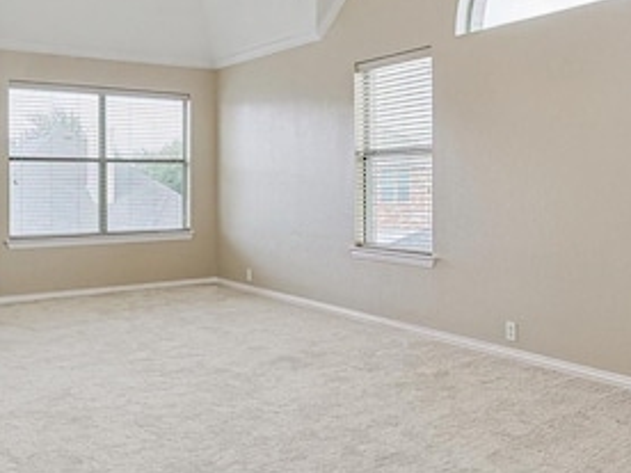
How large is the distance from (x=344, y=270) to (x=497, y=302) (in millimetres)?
1759

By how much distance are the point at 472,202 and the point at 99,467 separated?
3.03m

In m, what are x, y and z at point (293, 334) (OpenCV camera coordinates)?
(-0.16, 0.74, 5.61)

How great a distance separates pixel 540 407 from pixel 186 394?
1931mm

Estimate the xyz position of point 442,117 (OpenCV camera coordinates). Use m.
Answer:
(0.94, -0.89, 5.23)

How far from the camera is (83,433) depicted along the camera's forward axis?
352cm

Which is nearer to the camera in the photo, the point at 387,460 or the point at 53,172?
the point at 387,460

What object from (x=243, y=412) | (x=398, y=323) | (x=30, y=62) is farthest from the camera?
(x=30, y=62)

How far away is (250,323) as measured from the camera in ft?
19.9

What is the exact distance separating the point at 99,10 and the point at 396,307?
416cm

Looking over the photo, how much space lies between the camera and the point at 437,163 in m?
5.30

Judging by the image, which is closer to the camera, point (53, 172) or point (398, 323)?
point (398, 323)

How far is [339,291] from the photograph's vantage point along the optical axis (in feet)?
21.1

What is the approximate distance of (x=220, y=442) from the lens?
3.38 metres

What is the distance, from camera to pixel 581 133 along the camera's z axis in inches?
168

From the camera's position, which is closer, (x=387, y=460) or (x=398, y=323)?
(x=387, y=460)

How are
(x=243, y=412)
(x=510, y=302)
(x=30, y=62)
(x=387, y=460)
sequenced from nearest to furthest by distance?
(x=387, y=460) → (x=243, y=412) → (x=510, y=302) → (x=30, y=62)

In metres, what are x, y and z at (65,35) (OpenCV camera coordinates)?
(-2.52, -2.04, 7.11)

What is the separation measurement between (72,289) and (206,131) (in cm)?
229

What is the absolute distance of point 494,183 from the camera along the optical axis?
15.9 ft

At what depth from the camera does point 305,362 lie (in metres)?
4.80

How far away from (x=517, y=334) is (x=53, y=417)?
113 inches

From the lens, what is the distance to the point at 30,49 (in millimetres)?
7066
